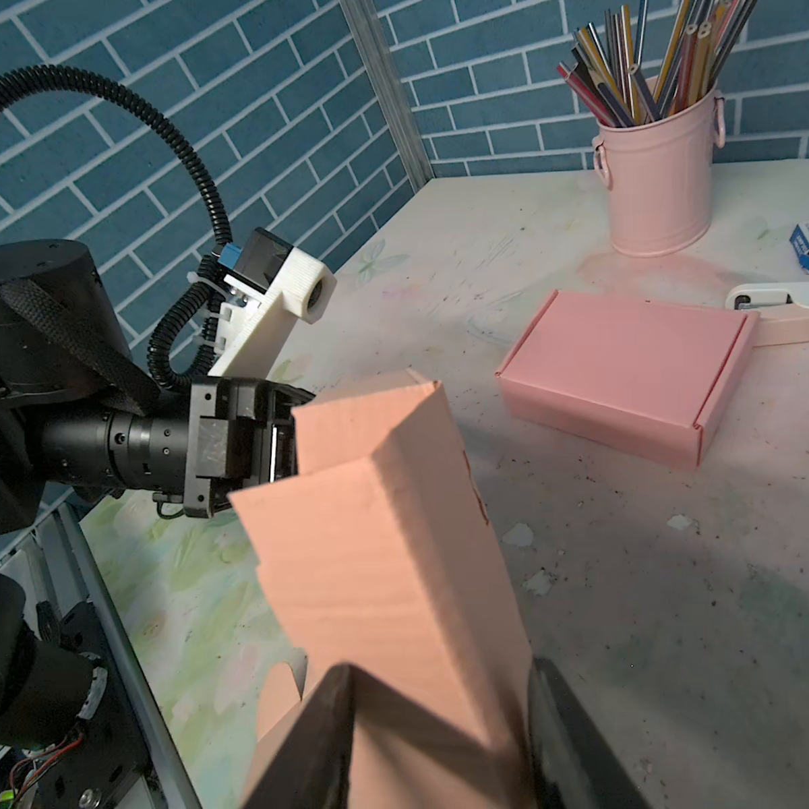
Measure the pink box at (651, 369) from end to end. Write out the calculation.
Actual size: about 15.2 cm
Edges: (526, 331), (731, 394)
Size in the image = sqrt((731 - 526)^2 + (394 - 331)^2) = 214 px
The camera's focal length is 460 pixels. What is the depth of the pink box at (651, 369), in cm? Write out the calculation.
Distance = focal length * actual size / size in the image = 460 * 15.2 / 214 = 32.7 cm
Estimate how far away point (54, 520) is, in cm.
57.1
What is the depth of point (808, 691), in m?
0.217
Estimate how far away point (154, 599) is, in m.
0.424
